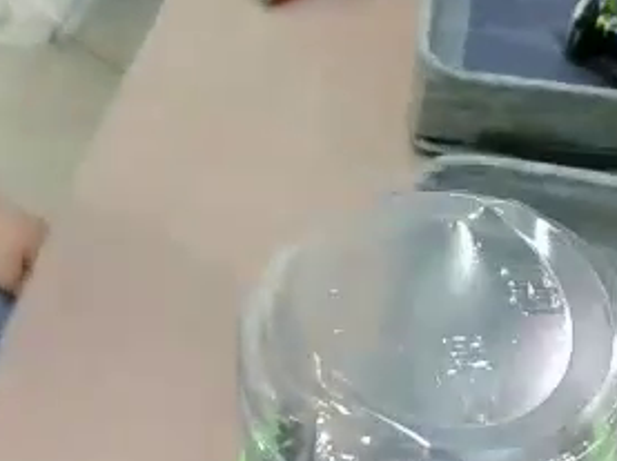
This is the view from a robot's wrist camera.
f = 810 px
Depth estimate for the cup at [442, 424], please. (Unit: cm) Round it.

10 centimeters

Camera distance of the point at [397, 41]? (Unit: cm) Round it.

64 centimeters

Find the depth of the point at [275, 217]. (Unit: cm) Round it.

56 centimeters

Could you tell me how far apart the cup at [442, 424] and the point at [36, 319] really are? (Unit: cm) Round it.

48 centimeters

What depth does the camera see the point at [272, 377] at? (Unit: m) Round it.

0.11 meters

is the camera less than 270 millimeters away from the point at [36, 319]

No

